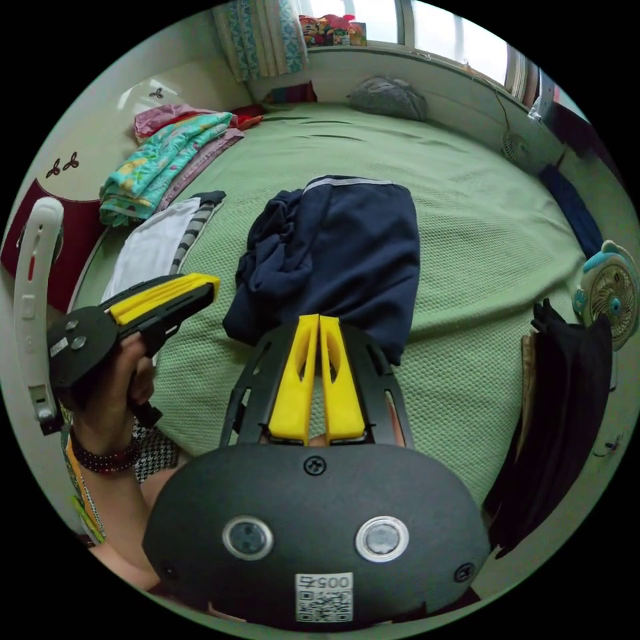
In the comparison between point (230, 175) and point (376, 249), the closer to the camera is point (376, 249).
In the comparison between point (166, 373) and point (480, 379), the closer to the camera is point (480, 379).
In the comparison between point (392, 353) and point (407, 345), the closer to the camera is point (392, 353).
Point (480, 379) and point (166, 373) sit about 48.7 cm from each other.
